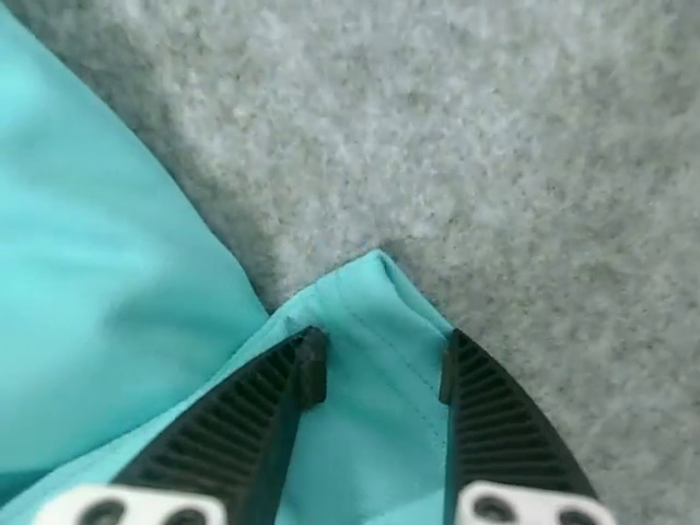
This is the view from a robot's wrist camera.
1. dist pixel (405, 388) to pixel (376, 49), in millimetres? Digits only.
77
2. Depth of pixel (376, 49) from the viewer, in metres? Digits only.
0.103
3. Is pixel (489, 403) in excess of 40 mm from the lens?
Yes.
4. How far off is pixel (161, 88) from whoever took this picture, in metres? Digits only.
0.104
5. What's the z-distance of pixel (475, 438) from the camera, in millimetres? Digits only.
90
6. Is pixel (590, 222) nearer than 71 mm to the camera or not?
No.
